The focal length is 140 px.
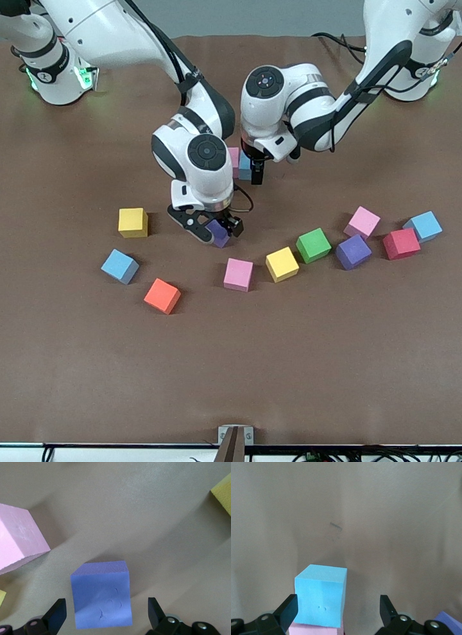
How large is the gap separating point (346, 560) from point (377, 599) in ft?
0.261

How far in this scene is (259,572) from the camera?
22.7cm

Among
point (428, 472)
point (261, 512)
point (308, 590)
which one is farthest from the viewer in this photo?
point (261, 512)

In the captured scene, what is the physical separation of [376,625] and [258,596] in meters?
0.205

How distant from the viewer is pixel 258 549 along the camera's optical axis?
0.723ft

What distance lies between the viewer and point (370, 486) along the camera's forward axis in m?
0.195

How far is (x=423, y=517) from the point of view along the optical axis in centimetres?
19.8

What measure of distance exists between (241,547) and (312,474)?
0.159 meters

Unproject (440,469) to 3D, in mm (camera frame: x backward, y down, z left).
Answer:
(-186, -109, -124)

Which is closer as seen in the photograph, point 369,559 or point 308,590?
point 308,590

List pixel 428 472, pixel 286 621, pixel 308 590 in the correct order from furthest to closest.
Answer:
pixel 428 472 → pixel 308 590 → pixel 286 621

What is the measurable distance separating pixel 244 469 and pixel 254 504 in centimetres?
5.0

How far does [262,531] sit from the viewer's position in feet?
0.706

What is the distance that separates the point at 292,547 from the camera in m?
0.217

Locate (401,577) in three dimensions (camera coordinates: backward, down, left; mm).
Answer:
(-214, 42, -82)

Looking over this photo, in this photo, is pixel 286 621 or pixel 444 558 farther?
pixel 444 558

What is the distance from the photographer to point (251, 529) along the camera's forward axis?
216 millimetres

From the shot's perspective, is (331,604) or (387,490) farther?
(387,490)

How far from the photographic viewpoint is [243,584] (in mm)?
232

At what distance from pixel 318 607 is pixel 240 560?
159 millimetres

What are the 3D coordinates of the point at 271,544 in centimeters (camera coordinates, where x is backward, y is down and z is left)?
(-21.8, -0.9, 12.0)

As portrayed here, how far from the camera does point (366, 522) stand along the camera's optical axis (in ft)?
0.669

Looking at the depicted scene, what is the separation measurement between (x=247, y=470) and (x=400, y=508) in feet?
0.749
